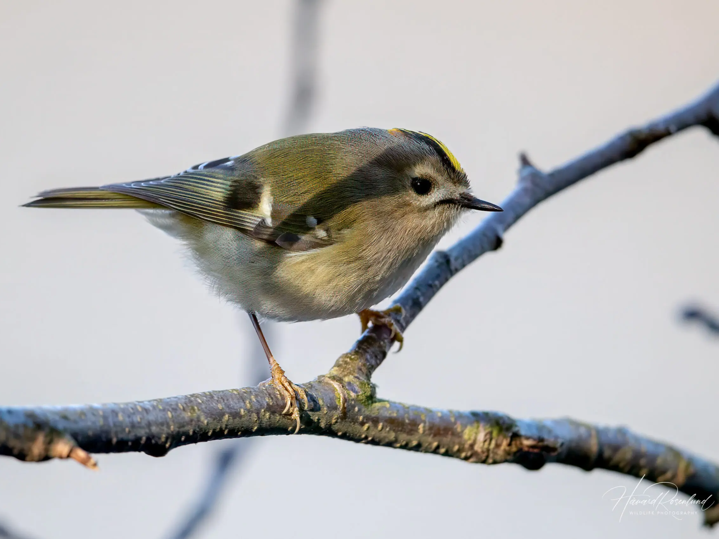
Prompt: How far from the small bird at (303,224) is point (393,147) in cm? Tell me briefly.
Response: I get 2.3 cm.

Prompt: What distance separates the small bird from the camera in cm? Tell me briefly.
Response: Its depth is about 20.3 cm.

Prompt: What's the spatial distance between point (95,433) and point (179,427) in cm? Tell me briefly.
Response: It's about 1.2 cm.

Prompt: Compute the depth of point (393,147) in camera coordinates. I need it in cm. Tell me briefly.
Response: About 21.0 cm.

